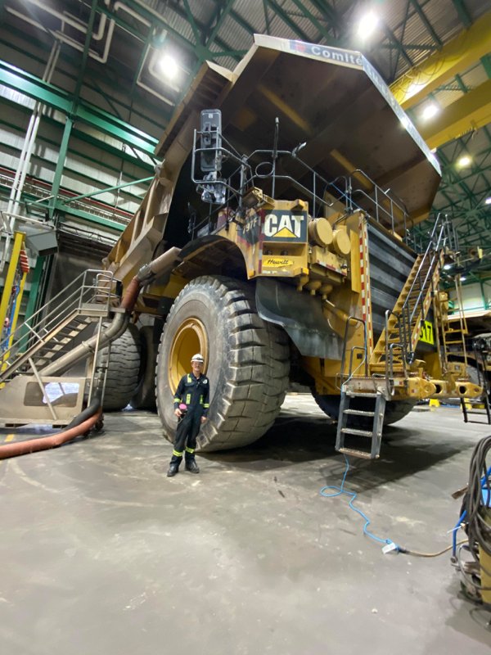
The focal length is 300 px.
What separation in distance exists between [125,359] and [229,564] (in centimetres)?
539

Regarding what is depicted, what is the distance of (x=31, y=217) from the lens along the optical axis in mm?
12289

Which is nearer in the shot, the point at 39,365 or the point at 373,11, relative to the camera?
the point at 39,365

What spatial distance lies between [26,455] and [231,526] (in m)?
2.56

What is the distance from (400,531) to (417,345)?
8.45 feet

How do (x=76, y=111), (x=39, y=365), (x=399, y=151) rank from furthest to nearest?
(x=76, y=111), (x=39, y=365), (x=399, y=151)

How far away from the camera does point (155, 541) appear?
62.9 inches

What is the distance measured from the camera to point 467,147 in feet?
42.4

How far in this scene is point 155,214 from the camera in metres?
5.09

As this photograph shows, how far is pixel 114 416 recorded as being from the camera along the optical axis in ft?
19.6

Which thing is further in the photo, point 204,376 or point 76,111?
point 76,111

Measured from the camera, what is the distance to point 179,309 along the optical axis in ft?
13.4

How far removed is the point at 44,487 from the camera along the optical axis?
2.29 m

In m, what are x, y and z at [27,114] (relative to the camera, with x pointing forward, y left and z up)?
(13.13, 9.58, 9.37)

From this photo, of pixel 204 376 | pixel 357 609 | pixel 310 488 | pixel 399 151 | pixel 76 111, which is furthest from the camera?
pixel 76 111

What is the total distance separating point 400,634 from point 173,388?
3280 mm

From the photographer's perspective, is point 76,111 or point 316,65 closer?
point 316,65

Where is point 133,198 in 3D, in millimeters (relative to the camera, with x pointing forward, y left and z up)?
(15672, 5857, 6758)

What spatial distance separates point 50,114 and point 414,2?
47.1 ft

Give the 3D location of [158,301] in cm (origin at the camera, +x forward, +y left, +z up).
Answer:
(618, 180, 53)

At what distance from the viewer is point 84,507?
1.98 m

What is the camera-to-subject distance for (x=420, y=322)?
345cm

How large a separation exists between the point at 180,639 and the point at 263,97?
4.67 meters
